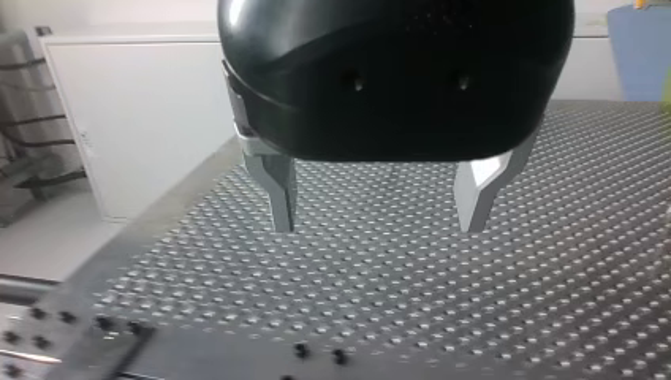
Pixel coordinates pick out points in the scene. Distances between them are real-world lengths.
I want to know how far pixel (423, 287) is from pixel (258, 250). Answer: 17.4 cm.
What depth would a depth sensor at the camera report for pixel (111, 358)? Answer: 37.1 cm.
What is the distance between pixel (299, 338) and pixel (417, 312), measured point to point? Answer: 9.9 cm.
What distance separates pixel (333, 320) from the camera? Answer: 39.8 cm.
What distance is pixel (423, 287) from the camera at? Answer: 43.0 cm.
